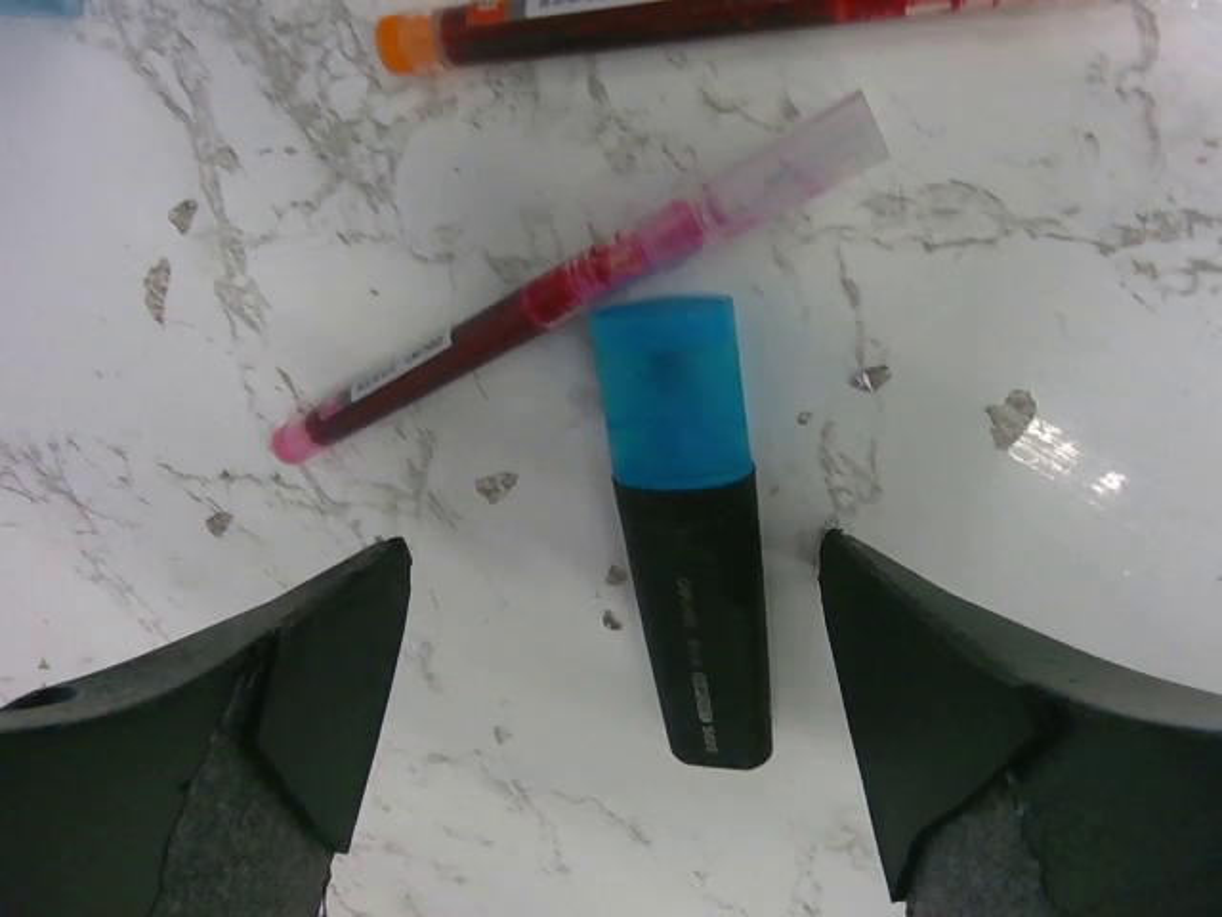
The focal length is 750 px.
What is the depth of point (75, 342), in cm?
18.7
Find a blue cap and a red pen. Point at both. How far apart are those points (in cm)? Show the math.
Blue cap: at (663, 352), depth ≈ 13.0 cm
Red pen: at (825, 151), depth ≈ 12.1 cm
Difference across the image ≈ 4.1 cm
Depth difference = 13.0 - 12.1 = 0.9 cm
Distance = √(difference across the image² + depth difference²) = √(4.1² + 0.9²) = 4.2 cm
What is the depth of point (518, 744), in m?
0.201
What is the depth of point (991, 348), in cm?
12.8
